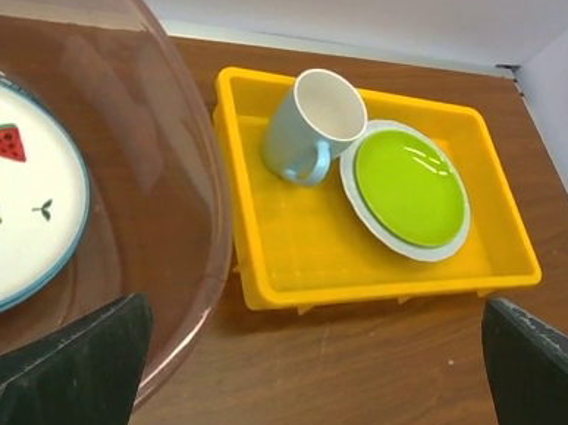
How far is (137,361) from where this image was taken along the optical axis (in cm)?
14.4

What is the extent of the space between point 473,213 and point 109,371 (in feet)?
2.201

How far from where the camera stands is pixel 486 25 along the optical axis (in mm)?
850

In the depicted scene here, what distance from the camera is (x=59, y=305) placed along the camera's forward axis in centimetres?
46.5

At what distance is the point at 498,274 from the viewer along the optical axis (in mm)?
693

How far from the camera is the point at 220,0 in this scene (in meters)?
0.667

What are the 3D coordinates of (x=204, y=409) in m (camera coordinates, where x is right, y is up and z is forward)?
(-0.064, -0.162, 0.479)

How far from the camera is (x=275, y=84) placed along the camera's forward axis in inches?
23.45

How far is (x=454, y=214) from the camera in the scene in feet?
2.164

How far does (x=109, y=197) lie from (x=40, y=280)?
0.432 feet

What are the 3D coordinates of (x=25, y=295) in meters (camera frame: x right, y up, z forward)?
(-0.175, -0.056, 0.408)

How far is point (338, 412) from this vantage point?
0.529 meters

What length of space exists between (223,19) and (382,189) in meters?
0.279

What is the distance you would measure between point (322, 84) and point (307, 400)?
30.3cm

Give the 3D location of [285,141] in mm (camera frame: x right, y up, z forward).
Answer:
(3, 70, 565)

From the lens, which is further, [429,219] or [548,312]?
[548,312]

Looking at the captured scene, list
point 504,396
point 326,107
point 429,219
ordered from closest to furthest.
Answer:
point 504,396 < point 326,107 < point 429,219

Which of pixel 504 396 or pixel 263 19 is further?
pixel 263 19

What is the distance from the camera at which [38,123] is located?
0.481 metres

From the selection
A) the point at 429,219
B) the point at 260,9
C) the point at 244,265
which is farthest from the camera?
the point at 260,9

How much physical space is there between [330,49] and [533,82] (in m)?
0.438

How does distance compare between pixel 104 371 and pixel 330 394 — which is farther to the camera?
pixel 330 394

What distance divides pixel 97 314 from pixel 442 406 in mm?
529
